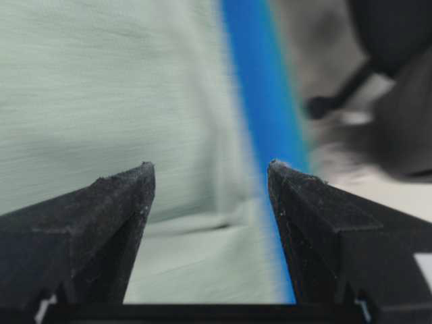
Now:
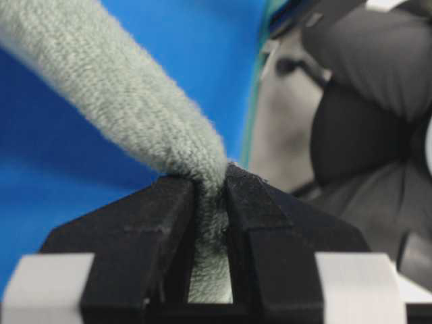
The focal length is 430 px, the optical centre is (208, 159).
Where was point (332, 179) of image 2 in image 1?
[402, 59]
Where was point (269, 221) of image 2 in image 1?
on the gripper
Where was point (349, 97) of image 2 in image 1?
out of view
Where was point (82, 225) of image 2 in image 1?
on the gripper
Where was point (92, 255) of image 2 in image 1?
on the gripper
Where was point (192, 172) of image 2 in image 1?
moved
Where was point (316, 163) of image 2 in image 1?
[373, 45]
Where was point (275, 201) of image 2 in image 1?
on the gripper
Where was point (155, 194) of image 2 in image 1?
on the gripper
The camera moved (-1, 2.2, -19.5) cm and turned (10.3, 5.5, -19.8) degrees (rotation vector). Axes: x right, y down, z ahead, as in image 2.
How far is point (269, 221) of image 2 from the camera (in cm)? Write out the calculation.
Same point in image 1: it moves with the camera, so can't triangulate
Estimated depth ≈ 9.9 cm
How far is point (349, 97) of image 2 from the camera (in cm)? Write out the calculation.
Same point in image 1: out of view, so can't triangulate
Estimated depth ≈ 85.2 cm
